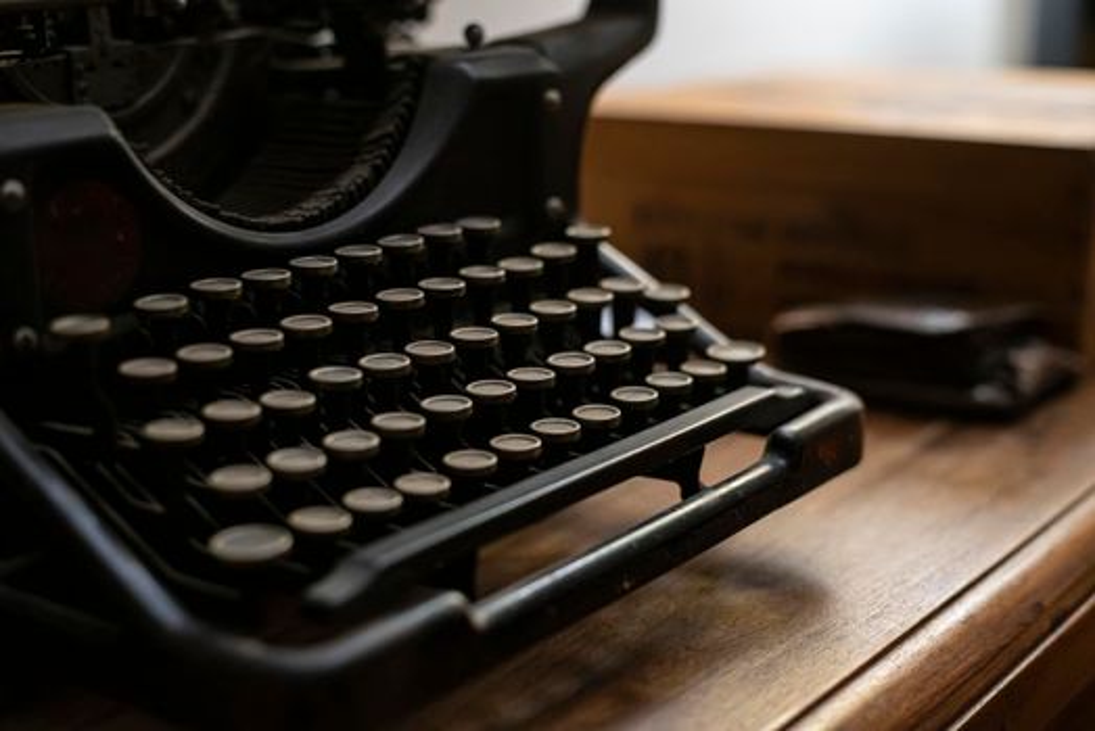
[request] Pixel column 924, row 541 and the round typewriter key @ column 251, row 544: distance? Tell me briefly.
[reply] They're about 210 mm apart.
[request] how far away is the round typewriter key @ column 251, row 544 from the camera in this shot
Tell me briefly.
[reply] Its depth is about 483 mm.
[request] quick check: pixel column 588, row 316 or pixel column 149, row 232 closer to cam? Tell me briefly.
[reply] Closer: pixel column 149, row 232
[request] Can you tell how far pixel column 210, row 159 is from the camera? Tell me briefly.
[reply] 633 mm from the camera.
